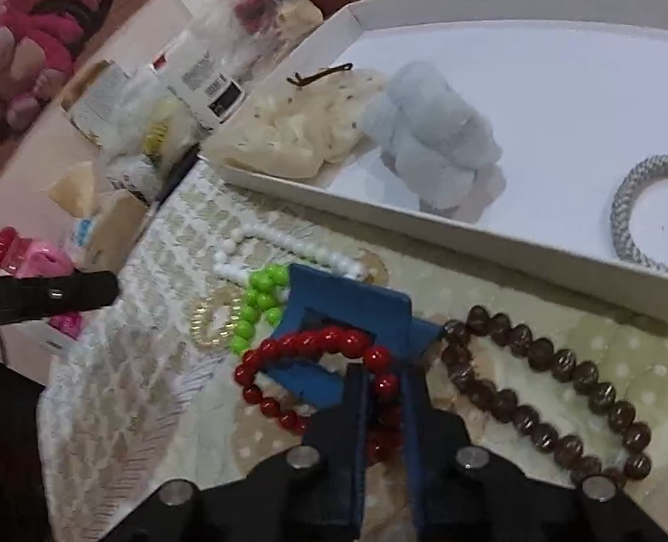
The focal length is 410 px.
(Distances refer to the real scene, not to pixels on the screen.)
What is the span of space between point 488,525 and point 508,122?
0.616ft

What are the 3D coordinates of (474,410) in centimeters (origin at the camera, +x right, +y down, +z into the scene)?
(4.8, 4.8, 13.0)

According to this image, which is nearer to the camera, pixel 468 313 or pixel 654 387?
pixel 654 387

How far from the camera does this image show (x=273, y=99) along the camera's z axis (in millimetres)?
280

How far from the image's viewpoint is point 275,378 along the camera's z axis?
14.8 centimetres

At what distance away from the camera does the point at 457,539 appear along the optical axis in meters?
0.06

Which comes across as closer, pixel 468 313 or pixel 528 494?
pixel 528 494

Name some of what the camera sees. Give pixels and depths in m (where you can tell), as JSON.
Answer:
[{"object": "red bead bracelet", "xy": [323, 350]}, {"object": "cream scrunchie", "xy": [296, 129], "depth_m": 0.229}, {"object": "gold coil tie", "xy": [213, 323]}, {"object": "brown bead bracelet", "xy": [549, 390]}, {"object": "grey-blue scrunchie", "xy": [436, 136], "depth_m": 0.147}, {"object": "green bead bracelet", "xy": [260, 300]}]

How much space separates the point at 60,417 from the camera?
28.8 cm

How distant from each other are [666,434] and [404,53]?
0.30 m

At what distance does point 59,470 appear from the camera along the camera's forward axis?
0.822 ft

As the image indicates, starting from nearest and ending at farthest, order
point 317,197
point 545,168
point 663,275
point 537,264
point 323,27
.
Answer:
point 663,275 < point 537,264 < point 545,168 < point 317,197 < point 323,27

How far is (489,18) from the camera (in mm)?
252

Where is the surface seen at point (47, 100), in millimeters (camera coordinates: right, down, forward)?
(-348, -200, 370)

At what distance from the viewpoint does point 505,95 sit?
0.651ft

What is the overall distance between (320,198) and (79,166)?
0.961 ft

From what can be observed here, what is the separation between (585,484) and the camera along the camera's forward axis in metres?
0.06

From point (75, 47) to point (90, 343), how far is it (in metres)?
0.35
